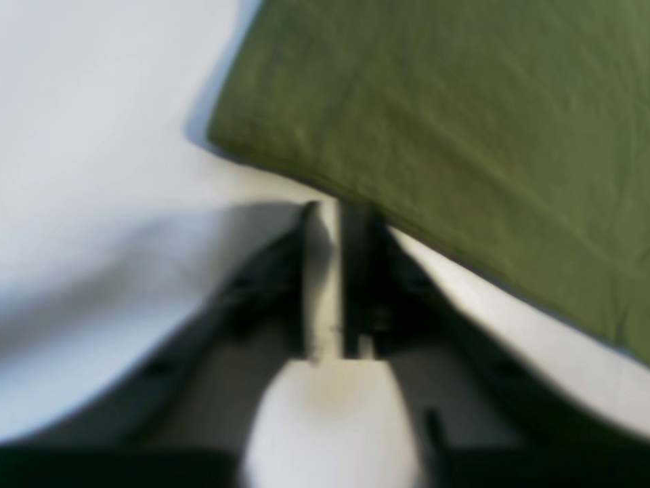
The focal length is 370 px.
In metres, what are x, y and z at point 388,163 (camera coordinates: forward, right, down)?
(0.132, 0.023, -0.029)

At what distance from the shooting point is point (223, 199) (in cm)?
10.7

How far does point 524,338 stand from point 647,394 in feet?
0.377

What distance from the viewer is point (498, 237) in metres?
0.156

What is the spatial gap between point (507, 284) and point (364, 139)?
0.092 meters

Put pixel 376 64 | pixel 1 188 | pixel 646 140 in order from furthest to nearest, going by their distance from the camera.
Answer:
1. pixel 646 140
2. pixel 376 64
3. pixel 1 188

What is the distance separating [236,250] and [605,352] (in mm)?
203

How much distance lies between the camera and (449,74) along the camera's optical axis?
5.87 inches

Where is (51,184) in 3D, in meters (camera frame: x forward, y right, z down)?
(0.091, -0.066, -0.014)

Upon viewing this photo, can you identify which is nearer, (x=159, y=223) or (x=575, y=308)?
(x=159, y=223)

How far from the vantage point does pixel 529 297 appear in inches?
6.51

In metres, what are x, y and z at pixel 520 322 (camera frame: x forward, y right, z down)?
(0.164, 0.089, 0.036)

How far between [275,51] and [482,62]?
0.096 m

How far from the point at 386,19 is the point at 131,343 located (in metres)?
0.137

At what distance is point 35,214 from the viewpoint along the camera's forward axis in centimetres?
8.9

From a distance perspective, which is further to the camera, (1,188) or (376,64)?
(376,64)

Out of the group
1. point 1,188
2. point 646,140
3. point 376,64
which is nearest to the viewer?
point 1,188

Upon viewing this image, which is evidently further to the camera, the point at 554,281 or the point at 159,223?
the point at 554,281

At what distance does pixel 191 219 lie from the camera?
0.103m

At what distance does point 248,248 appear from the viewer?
10.9 cm

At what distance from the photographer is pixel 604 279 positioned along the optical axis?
0.189 metres

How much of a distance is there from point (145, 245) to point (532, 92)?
179 mm

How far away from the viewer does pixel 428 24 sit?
14.5 cm
